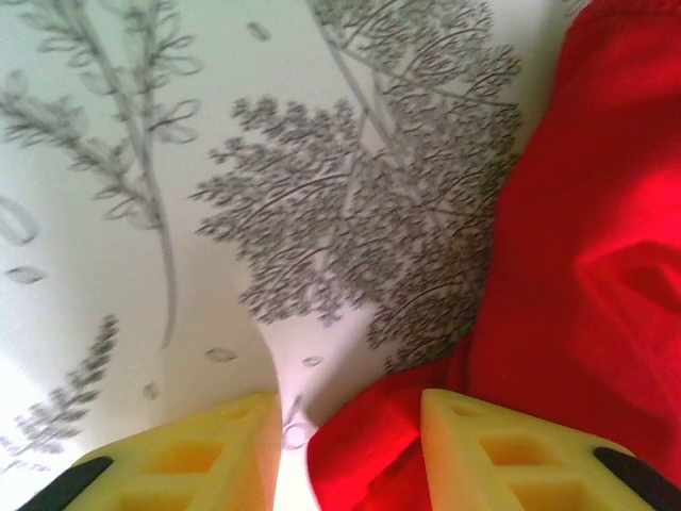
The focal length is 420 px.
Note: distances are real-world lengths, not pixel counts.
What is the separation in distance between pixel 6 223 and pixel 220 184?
35mm

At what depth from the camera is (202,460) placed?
0.072m

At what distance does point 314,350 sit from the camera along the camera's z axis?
0.097 meters

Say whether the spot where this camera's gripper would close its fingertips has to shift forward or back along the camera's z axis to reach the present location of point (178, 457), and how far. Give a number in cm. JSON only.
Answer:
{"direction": "back", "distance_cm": 2.2}

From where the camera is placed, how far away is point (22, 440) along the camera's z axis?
0.074m

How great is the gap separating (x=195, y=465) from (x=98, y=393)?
2.4 cm

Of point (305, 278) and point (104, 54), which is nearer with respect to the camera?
point (104, 54)

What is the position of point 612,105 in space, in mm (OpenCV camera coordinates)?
(60, -34, 92)

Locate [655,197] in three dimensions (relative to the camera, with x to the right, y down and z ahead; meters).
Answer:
(0.064, -0.012, 0.084)

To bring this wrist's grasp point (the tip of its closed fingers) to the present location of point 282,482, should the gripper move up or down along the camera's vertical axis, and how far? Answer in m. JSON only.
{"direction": "down", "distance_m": 0.021}

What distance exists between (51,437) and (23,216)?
0.134 feet

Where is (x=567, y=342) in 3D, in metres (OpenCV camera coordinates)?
(0.046, 0.018, 0.084)

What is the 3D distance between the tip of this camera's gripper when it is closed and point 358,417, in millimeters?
4

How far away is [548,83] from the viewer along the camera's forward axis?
0.113 metres

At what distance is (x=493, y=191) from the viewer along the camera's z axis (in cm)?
11.2

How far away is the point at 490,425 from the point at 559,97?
82 millimetres

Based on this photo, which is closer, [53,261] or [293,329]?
[53,261]

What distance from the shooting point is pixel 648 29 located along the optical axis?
0.300 feet

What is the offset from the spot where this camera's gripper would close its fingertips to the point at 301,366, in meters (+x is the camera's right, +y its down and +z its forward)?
(-0.012, -0.009, 0.003)

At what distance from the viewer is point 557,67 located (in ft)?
0.357

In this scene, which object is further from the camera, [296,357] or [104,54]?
[296,357]

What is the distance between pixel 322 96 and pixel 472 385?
7.3 centimetres

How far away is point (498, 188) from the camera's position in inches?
4.43

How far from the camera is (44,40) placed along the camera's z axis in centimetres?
6.4

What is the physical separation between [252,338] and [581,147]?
8.6 centimetres
